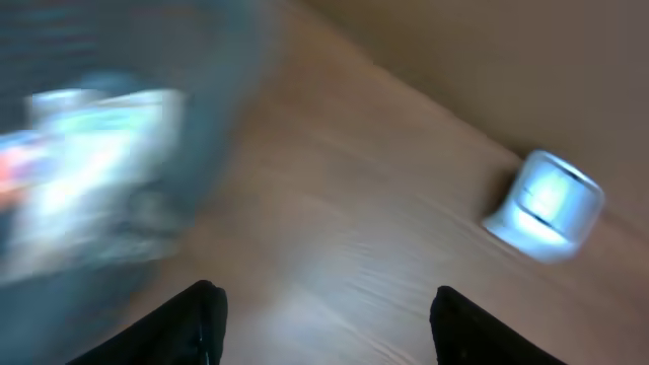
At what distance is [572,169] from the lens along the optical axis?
0.464 metres

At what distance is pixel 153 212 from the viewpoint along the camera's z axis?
408mm

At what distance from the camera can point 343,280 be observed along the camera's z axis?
45.7 centimetres

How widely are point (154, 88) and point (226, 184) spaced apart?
0.525 ft

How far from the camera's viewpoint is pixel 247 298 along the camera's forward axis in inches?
16.87

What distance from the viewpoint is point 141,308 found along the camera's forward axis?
404 mm

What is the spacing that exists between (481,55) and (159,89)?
44.8cm

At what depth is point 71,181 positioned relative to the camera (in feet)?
1.216

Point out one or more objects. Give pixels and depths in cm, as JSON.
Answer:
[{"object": "blurred basket", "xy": [101, 152], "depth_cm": 38.1}, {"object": "scanner", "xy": [545, 206], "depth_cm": 46.2}]

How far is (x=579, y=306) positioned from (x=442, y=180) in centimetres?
28.7

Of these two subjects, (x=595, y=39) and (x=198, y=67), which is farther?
(x=198, y=67)

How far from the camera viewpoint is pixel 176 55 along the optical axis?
50.2 cm

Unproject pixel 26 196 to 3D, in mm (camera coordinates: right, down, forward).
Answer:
(-334, 14, 364)

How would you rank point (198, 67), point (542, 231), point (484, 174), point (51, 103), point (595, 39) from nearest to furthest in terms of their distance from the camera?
point (595, 39) → point (51, 103) → point (542, 231) → point (198, 67) → point (484, 174)

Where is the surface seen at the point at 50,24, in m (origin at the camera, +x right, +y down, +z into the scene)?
(-0.367, -0.212, 0.435)

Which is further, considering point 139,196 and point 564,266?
point 564,266

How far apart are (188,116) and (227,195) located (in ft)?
0.397

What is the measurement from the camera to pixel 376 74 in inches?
21.98
